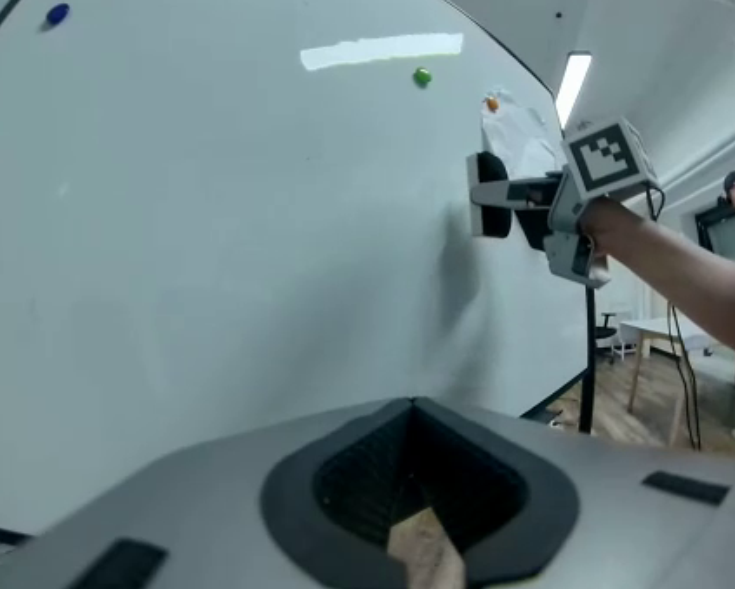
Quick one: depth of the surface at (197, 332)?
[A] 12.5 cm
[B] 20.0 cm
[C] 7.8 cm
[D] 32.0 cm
[B]
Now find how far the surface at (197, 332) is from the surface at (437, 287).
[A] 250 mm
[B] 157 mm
[A]
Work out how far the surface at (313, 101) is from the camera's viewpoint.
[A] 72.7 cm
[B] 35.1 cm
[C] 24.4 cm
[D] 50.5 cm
[C]
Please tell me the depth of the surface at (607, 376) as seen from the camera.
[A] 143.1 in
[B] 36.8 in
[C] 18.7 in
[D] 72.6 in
[D]
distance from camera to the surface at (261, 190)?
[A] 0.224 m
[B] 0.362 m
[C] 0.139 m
[A]
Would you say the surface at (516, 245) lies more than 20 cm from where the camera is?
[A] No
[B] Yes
[B]
